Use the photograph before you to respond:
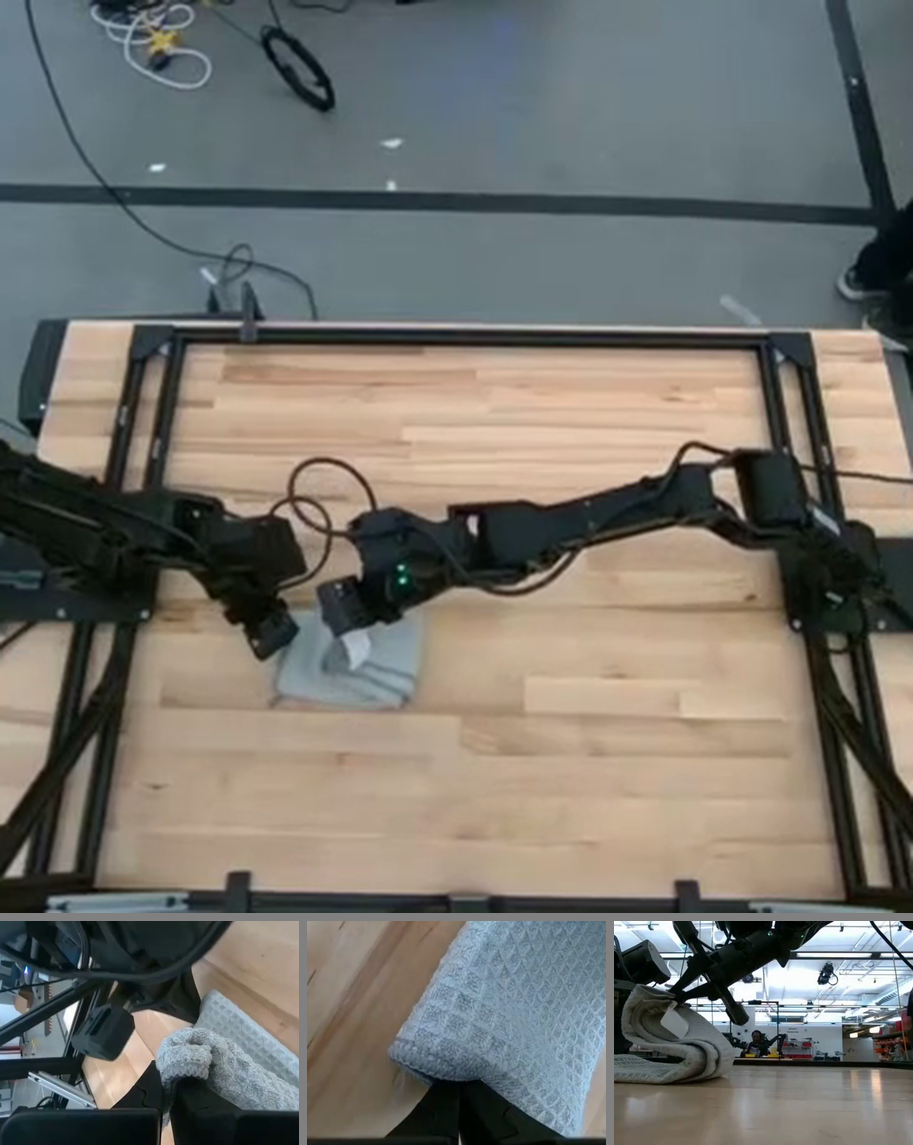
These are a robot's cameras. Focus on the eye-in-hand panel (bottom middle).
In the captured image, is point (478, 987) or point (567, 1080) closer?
point (478, 987)

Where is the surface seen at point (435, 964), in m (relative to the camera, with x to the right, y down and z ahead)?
(-0.007, -0.023, 0.097)

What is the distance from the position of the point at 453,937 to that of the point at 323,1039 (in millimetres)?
55

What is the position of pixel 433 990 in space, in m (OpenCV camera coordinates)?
(-0.008, -0.014, 0.092)

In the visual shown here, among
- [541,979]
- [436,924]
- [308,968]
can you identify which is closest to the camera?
[308,968]

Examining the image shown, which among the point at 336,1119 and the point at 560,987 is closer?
the point at 336,1119

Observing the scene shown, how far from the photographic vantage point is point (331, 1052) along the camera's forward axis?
80 mm

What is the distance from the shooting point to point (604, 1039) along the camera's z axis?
0.500 ft

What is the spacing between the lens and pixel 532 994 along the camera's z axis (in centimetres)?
11.7

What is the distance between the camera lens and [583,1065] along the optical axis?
14.5 centimetres

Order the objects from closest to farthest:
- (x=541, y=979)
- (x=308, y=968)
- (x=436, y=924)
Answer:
1. (x=308, y=968)
2. (x=436, y=924)
3. (x=541, y=979)

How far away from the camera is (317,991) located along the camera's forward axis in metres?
0.075

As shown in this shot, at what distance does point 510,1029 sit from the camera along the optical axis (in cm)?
10.6

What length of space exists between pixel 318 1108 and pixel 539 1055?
0.279 ft

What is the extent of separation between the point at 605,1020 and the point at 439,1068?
102 millimetres

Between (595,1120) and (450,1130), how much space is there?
172 millimetres

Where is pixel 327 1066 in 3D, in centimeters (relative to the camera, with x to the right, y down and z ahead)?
(-3.8, 1.0, 8.0)

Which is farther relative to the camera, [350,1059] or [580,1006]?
[580,1006]

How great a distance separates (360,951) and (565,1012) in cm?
9.4

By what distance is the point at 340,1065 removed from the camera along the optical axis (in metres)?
0.083

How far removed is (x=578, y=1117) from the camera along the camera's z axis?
0.140 m

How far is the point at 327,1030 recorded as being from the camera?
7.8cm

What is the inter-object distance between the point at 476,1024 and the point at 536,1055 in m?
0.036
